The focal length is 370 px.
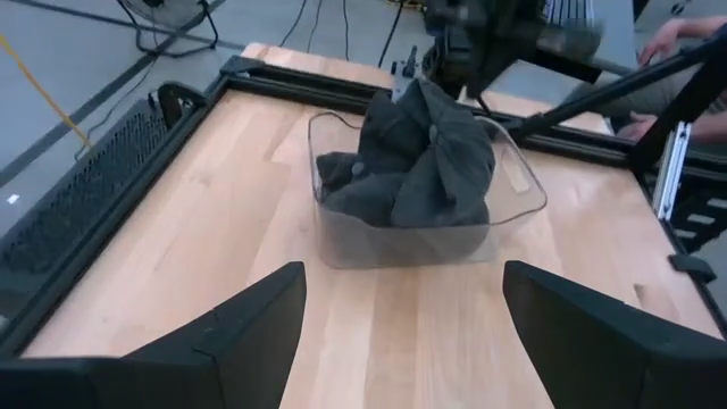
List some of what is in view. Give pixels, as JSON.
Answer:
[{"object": "clear bin", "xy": [517, 186]}]

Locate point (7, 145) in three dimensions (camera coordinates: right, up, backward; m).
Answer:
(-1.607, 0.278, -1.628)

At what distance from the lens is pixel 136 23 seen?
2483mm

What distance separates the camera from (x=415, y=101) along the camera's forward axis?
1.371 feet

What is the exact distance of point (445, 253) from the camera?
0.438 metres

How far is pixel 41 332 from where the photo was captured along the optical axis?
0.333 metres

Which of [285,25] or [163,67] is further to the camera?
[285,25]

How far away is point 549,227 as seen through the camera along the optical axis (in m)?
0.522

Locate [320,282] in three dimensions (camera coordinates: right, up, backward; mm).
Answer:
(-51, -83, -412)

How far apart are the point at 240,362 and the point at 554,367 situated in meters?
0.067

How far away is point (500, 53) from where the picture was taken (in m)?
0.379

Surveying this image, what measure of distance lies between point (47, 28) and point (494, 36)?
10.231 feet

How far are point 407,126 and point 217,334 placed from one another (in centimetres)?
37.5

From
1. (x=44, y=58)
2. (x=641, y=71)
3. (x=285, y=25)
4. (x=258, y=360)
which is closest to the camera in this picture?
(x=258, y=360)

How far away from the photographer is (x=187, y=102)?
1.856 ft

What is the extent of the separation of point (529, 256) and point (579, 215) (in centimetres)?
13.7

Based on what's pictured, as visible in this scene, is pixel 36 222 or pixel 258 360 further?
pixel 36 222

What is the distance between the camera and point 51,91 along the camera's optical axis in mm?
1946
